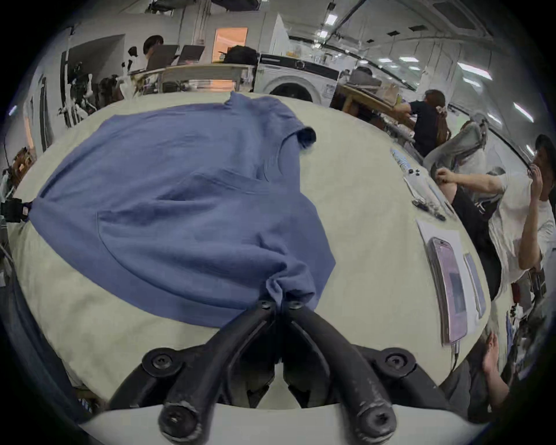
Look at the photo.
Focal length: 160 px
1. Could you tell me how far apart the point at [222, 255] and the point at [278, 212] really are?
around 2.6 in
2. the depth at the point at [404, 237]?
around 7.3 in
3. The point at [390, 170] is how far from the camera?
around 12.8 in
